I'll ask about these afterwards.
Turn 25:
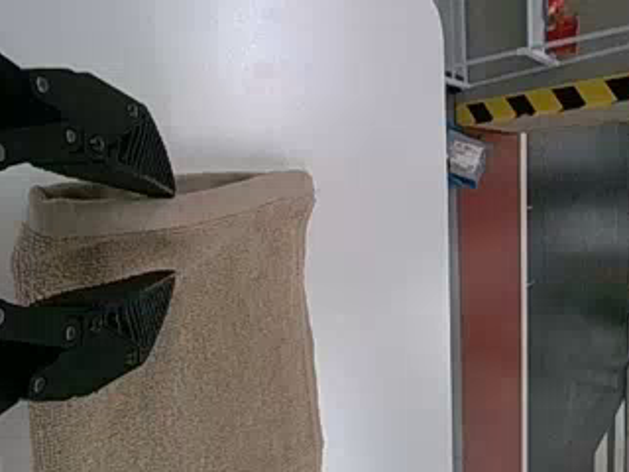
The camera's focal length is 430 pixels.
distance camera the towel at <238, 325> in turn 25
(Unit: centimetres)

About 25.5 cm

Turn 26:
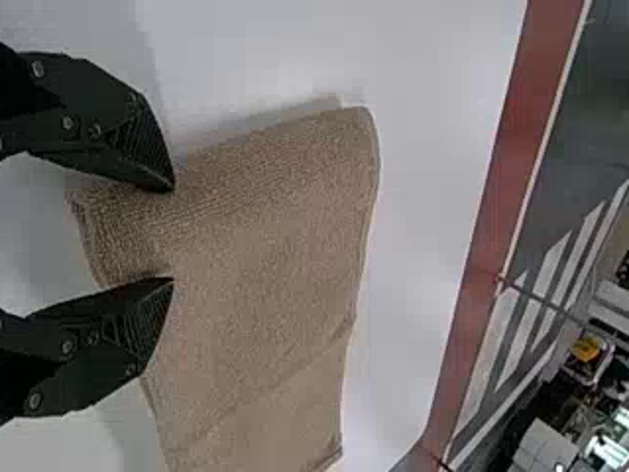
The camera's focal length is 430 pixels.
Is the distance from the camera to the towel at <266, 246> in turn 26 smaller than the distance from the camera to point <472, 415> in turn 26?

Yep

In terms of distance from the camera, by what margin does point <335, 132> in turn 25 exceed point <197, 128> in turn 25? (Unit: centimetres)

About 7.9 cm

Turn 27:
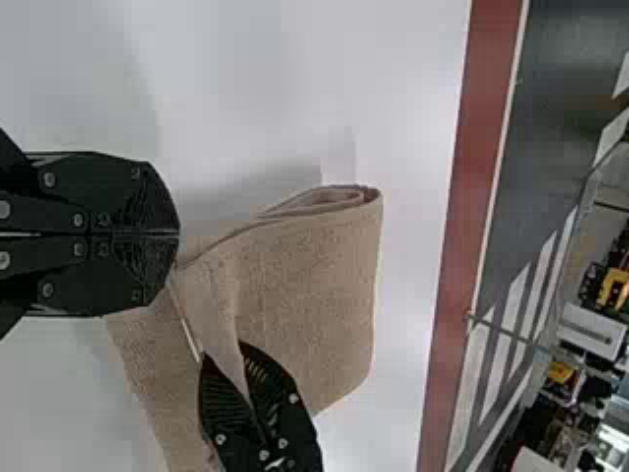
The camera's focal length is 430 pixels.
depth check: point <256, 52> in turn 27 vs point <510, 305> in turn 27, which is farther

Point <510, 305> in turn 27

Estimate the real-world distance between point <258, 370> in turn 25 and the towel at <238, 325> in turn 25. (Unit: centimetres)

About 3.5 cm

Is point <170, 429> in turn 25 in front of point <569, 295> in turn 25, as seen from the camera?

Yep

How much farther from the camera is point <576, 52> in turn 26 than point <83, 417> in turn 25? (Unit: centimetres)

236.0 cm

